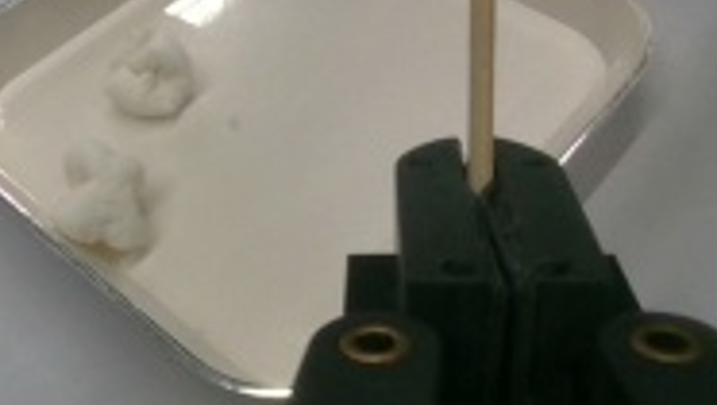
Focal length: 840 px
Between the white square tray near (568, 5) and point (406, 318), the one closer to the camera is point (406, 318).
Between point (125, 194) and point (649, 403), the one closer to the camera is point (649, 403).
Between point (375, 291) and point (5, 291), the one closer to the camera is point (375, 291).
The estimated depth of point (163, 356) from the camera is 18.8 cm.
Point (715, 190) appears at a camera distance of 20.5 cm.
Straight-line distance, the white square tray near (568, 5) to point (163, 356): 14.5 cm.
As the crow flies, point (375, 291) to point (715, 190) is 14.5 cm.
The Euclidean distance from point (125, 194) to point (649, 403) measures 15.3 cm.
